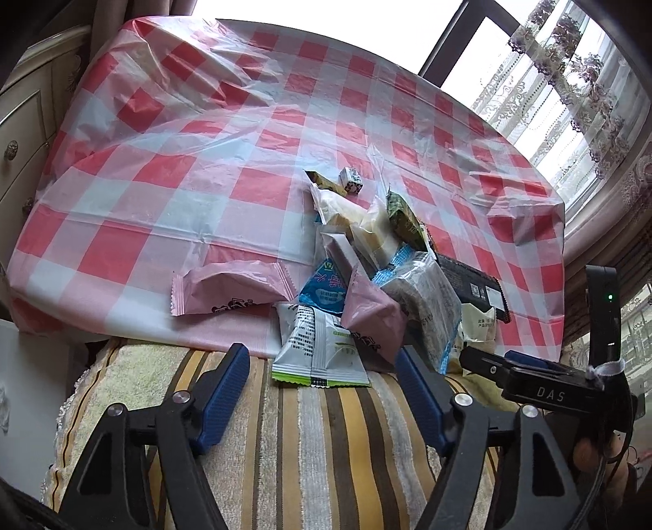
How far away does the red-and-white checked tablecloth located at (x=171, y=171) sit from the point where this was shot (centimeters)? That's 21.1 centimeters.
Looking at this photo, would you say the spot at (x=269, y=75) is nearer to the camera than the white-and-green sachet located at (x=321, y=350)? no
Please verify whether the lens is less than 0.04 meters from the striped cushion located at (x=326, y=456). no
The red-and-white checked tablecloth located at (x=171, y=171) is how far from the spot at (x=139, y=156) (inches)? Roughly 2.2 inches in a straight line.
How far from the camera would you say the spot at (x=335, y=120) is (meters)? Roughly 0.389 meters from the viewpoint.
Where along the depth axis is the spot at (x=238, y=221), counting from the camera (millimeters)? The spot at (x=238, y=221) sits about 208 millimeters away.
